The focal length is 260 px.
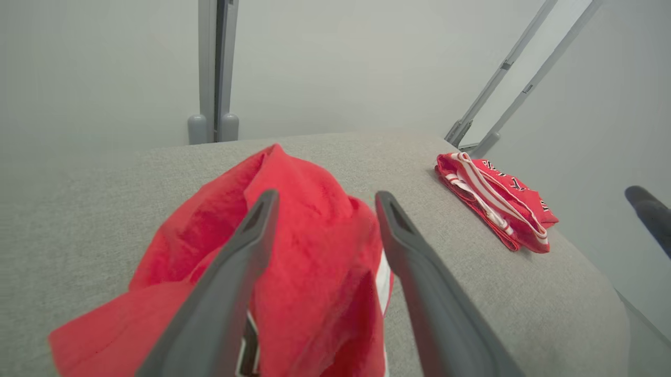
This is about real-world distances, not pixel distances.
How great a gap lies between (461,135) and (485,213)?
927 mm

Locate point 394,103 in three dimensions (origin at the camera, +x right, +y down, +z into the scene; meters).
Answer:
(0.202, -0.262, 0.851)

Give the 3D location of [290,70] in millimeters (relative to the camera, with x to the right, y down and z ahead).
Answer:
(-100, -258, 584)

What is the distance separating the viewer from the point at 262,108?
621 mm

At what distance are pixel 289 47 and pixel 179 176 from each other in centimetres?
40.9

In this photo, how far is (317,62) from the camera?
601 mm

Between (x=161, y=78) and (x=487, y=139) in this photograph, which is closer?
(x=161, y=78)

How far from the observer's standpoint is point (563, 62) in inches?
36.04

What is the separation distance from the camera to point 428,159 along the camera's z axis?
45.4cm

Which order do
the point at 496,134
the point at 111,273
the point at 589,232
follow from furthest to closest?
the point at 496,134, the point at 589,232, the point at 111,273

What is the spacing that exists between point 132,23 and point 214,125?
0.24 meters

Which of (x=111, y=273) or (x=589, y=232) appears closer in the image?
(x=111, y=273)

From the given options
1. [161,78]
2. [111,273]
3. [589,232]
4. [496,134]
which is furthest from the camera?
[496,134]

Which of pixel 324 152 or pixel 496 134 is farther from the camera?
pixel 496 134

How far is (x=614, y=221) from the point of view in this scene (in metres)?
0.79

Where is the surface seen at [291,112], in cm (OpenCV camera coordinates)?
(-11.2, -18.3, 67.2)

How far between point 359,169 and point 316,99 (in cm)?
39.0

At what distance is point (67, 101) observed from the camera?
0.41 meters

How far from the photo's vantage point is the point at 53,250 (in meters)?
0.17

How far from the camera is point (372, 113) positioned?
0.83m

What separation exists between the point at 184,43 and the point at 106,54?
0.12 metres

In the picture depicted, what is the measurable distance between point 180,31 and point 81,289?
0.44 metres

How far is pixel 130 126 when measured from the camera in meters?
0.50
